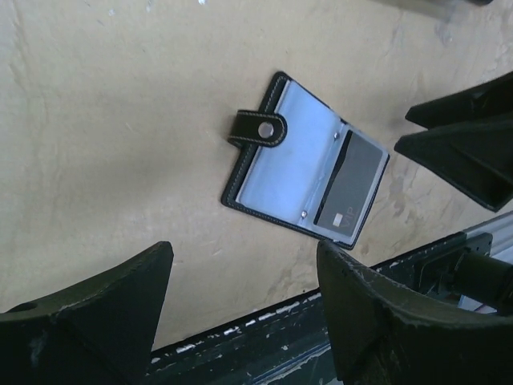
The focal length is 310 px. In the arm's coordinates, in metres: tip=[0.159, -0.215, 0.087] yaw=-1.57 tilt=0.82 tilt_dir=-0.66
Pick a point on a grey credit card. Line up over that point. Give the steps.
Grey credit card: pixel (358, 160)
Spot straight below the gripper: (185, 211)
Gap right in the image ~ 0.157 m
Gap up in the image ~ 0.027 m
Image right, in the arm's axes = (cos(yaw), sin(yaw)) = (cos(-1.57), sin(-1.57)) = (0.001, -1.000)
Image up, in the arm's axes = (-sin(yaw), cos(yaw)) = (1.000, 0.001)
Move = gap right * image right + gap up * image up = 0.157 * (0.001, -1.000) + 0.027 * (1.000, 0.001) = (0.027, -0.157) m
Goal = tip + move = (0.159, -0.215) + (0.027, -0.157) = (0.186, -0.372) m
Distance to move = sqrt(0.027**2 + (-0.157)**2) = 0.159 m
Lined up before the move (within 0.02 m)? 0.159 >= 0.02, so no
